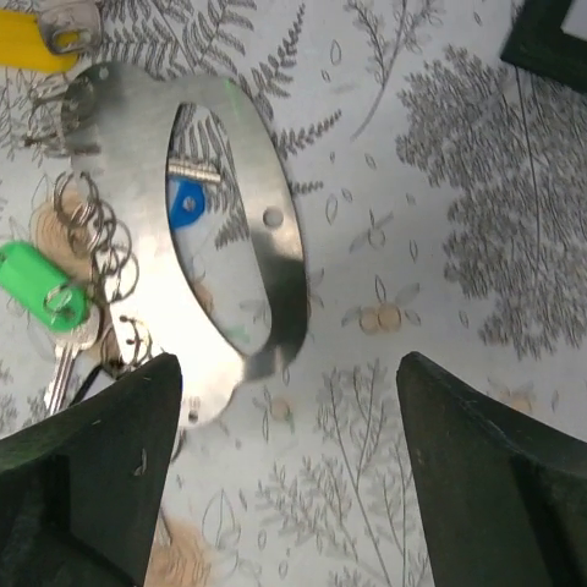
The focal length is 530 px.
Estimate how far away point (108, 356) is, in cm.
22.5
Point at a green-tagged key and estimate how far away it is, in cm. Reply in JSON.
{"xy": [32, 280], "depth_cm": 22.2}
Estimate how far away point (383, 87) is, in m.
0.20
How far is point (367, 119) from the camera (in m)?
0.20
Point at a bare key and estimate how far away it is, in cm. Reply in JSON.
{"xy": [75, 341], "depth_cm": 22.7}
